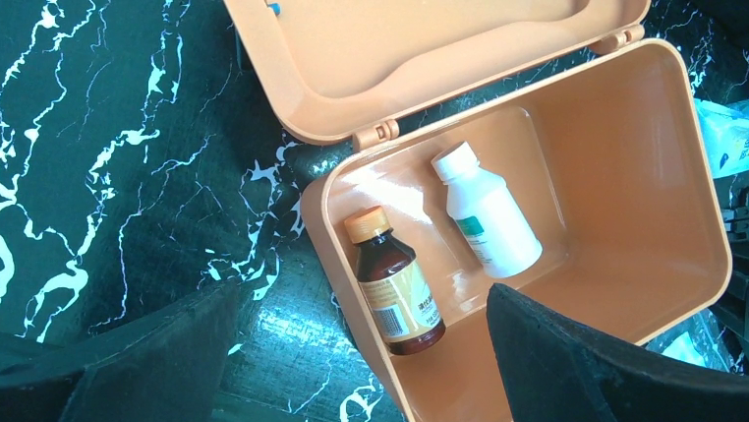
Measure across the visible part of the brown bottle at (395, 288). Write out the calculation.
Actual size ≈ 10.1 cm
Edges: (363, 210), (421, 350)
Size in pixels = √((421 - 363)² + (350 - 210)²) = 152 px
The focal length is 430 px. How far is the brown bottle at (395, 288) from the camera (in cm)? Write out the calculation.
Depth = focal length × actual size / size in pixels = 430 × 10.1 / 152 = 28.6 cm
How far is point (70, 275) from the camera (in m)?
0.266
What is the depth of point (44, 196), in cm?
25.9
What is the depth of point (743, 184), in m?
0.419
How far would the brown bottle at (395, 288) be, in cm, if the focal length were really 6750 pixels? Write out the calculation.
Depth = focal length × actual size / size in pixels = 6750 × 10.1 / 152 = 448.5 cm
